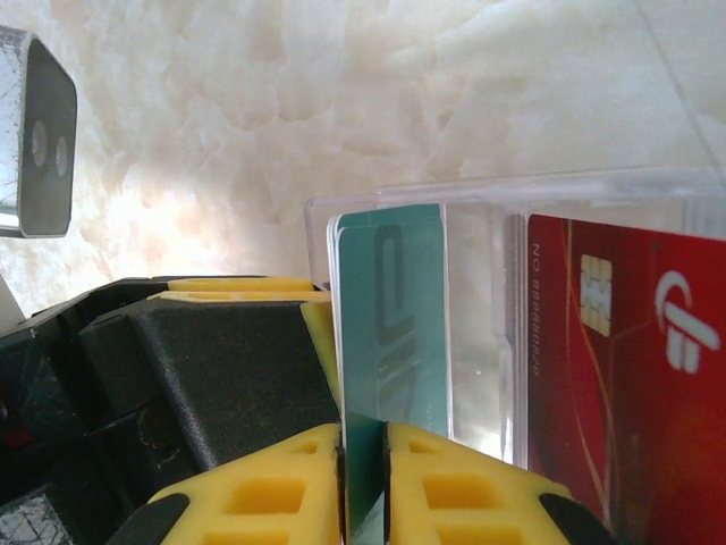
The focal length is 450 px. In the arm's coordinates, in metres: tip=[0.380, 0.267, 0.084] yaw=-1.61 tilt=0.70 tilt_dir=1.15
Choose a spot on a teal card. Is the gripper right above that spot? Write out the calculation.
Teal card: at (391, 329)
Spot straight below the gripper: (366, 446)
Offset right in the picture ~ 0.001 m
Offset up in the picture ~ 0.023 m
Picture right, in the arm's axes = (cos(yaw), sin(yaw)) = (cos(-1.61), sin(-1.61)) = (-0.039, -0.999)
Picture up, in the arm's axes = (-sin(yaw), cos(yaw)) = (0.999, -0.039)
Move = offset right * picture right + offset up * picture up = 0.001 * (-0.039, -0.999) + 0.023 * (0.999, -0.039) = (0.023, -0.002) m
Goal = tip + move = (0.380, 0.267) + (0.023, -0.002) = (0.403, 0.265) m
Distance to move = sqrt(0.023**2 + (-0.002)**2) = 0.023 m
Lined up (within 0.02 m)? 0.023 >= 0.02, so no
